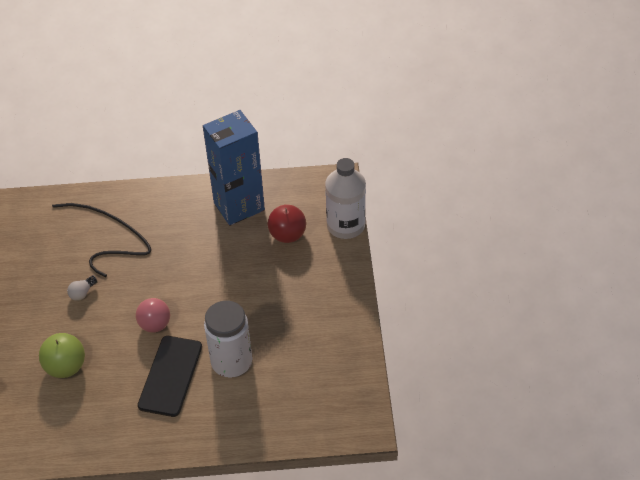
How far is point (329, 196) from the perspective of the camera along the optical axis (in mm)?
1915

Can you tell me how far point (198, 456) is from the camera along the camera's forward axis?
1.72 m

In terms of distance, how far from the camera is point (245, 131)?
187.1cm

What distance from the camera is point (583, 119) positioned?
10.172ft

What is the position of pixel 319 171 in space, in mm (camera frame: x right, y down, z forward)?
(-1, -127, 2084)

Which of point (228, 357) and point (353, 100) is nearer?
point (228, 357)

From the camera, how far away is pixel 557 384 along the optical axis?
8.428 ft

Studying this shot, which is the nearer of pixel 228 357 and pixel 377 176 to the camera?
pixel 228 357

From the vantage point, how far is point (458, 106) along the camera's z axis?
314.3 centimetres

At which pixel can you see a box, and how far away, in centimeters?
(234, 166), 190.0 centimeters

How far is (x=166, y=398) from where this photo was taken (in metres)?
1.77

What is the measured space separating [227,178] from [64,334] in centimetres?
37.7

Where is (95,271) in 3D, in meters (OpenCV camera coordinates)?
(-0.388, 0.055, 1.943)

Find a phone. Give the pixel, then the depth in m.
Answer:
(170,376), 1.801 m

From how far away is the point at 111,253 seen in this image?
1.97 meters

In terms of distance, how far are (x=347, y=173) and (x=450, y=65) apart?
146.5cm

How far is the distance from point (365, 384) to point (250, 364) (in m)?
0.19

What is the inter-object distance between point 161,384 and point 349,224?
43.0 cm
